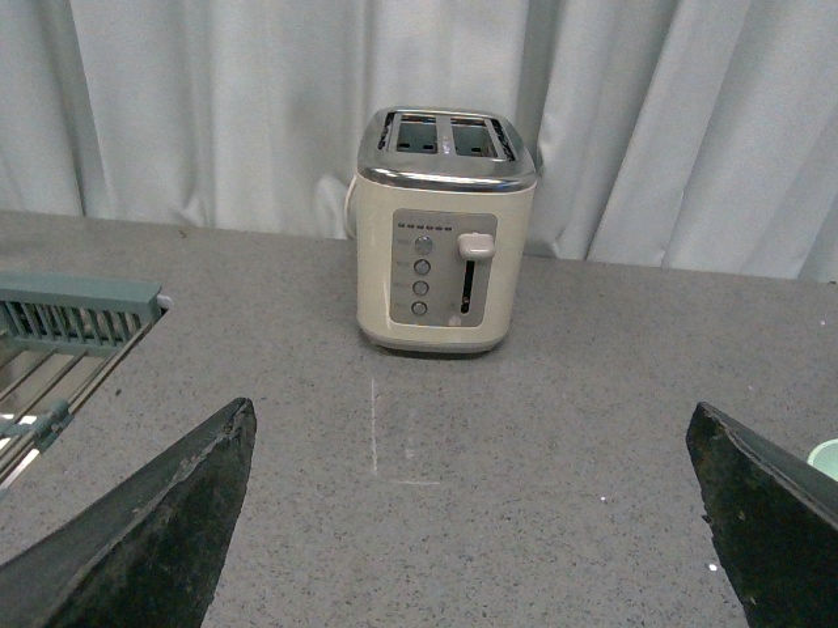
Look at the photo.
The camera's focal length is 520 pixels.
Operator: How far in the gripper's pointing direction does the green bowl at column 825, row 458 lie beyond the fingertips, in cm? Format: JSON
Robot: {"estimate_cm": 18.5}
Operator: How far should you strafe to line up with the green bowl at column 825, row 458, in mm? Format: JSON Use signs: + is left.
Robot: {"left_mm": -273}
